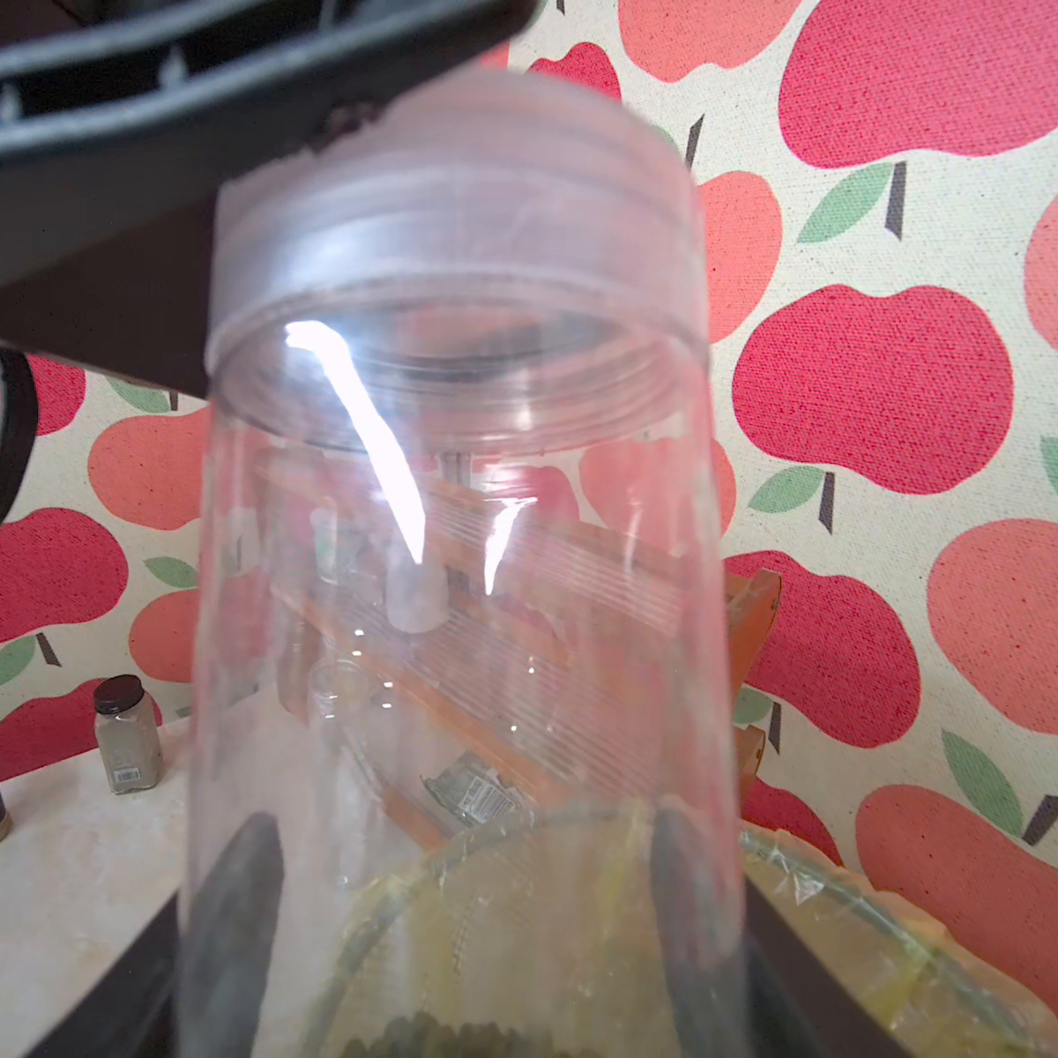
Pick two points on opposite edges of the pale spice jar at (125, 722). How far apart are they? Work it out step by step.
Actual size ≈ 11.3 cm
Endpoints: (119, 676), (135, 792)
Size in pixels = √((135 - 119)² + (792 - 676)²) = 117 px
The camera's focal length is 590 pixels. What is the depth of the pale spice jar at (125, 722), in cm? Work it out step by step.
Depth = focal length × actual size / size in pixels = 590 × 11.3 / 117 = 57.0 cm
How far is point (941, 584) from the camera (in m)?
0.419
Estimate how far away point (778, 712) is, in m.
0.530
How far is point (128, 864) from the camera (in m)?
0.534
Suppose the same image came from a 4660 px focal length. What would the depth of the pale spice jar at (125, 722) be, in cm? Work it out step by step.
Depth = focal length × actual size / size in pixels = 4660 × 11.3 / 117 = 450.1 cm
